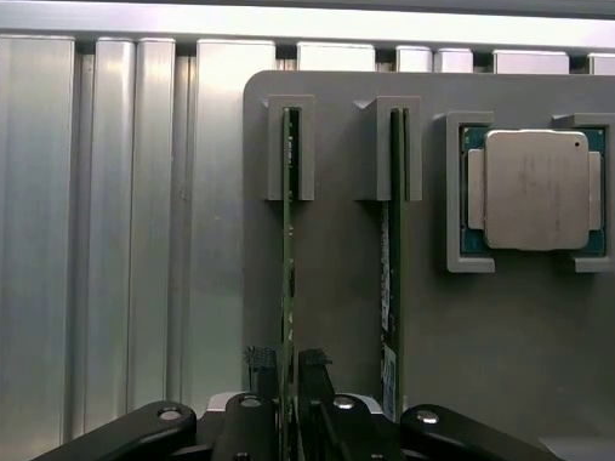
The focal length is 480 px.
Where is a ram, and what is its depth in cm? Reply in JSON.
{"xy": [289, 231], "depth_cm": 16.3}
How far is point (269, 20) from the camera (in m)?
0.191
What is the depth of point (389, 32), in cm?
19.2
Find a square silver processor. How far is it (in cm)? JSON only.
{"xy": [534, 189], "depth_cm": 16.9}
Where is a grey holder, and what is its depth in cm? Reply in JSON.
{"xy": [507, 351], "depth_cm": 18.1}
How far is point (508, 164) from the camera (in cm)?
16.9
